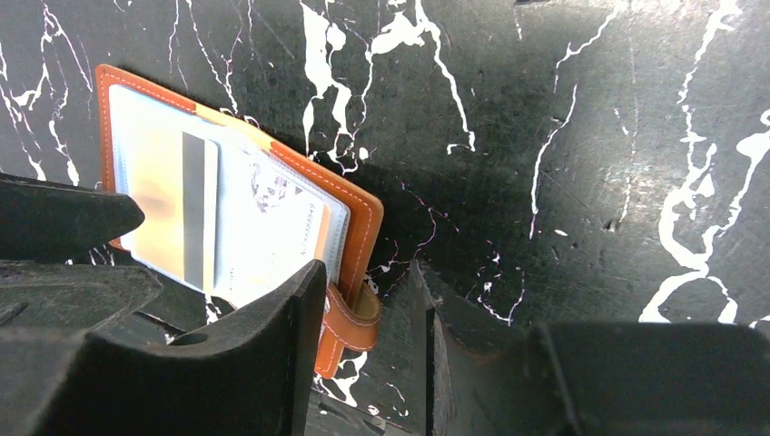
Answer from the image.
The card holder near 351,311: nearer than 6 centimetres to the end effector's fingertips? yes
